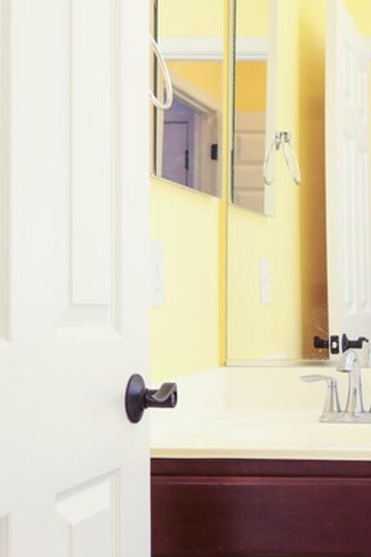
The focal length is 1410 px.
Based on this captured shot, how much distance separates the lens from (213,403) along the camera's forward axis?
3148 millimetres

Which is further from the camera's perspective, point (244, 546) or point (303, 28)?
point (303, 28)

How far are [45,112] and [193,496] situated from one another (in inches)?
41.3

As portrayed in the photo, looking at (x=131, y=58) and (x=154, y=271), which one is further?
(x=154, y=271)

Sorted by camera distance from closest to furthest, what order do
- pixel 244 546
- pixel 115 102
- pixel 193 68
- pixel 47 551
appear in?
pixel 47 551
pixel 115 102
pixel 244 546
pixel 193 68

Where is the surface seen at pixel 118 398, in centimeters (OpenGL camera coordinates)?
(-9, -15, -181)

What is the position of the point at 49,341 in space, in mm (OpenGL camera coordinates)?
(-148, -69, -1546)

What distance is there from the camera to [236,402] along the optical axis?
127 inches

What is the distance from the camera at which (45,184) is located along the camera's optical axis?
1546 mm

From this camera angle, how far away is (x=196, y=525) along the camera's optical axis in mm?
2422

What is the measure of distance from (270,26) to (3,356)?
194 cm

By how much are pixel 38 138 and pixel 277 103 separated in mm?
1742

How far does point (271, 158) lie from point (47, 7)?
1677mm

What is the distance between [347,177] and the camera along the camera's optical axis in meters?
3.19

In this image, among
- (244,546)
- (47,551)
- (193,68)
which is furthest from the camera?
(193,68)

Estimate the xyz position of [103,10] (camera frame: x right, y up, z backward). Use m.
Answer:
(-0.10, 0.33, -1.78)

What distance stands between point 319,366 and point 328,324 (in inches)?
3.9

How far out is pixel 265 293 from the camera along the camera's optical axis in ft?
10.6

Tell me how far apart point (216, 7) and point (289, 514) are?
1.26 meters

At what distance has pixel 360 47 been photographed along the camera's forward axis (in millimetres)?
3209

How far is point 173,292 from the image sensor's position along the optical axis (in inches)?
113

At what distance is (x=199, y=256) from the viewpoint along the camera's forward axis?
3086 millimetres
